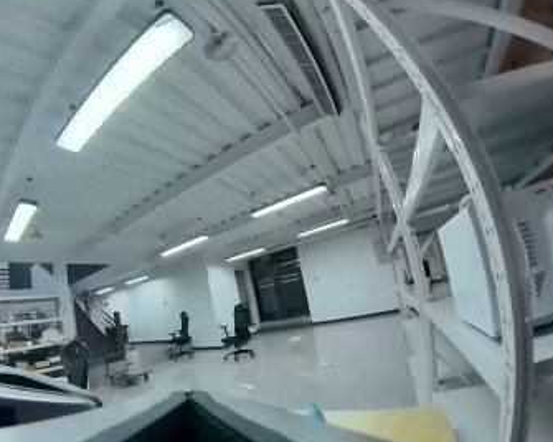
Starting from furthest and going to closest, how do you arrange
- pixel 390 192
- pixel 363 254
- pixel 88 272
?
pixel 363 254 > pixel 88 272 > pixel 390 192

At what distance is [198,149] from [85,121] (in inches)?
57.14

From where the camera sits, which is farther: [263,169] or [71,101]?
[263,169]

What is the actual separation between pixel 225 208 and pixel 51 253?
131.98 inches

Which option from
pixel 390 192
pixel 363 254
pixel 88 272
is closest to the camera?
pixel 390 192

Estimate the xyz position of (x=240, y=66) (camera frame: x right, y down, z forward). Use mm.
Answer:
(-213, -1214, 1877)

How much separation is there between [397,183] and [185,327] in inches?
196.51

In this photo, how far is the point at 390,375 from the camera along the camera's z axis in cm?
276.1

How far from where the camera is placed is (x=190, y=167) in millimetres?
2926

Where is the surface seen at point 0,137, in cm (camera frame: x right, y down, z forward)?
(-212.9, -85.5, 123.5)

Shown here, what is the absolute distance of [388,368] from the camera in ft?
9.741

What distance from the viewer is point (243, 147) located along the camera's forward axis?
109.04 inches

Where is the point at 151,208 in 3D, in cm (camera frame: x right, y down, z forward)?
(-171.2, -22.4, 319.6)

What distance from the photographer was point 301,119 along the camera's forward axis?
2568 millimetres

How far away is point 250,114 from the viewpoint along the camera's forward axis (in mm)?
2451

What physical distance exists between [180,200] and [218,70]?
2206mm

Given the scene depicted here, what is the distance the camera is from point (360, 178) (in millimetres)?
4291

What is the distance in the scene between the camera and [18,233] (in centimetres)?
196.2

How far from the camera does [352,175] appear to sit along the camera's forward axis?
14.200ft

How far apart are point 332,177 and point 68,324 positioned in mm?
5280

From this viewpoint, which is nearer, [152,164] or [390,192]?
[390,192]

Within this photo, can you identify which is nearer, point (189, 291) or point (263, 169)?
point (263, 169)

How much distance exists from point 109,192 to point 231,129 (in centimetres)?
172.0
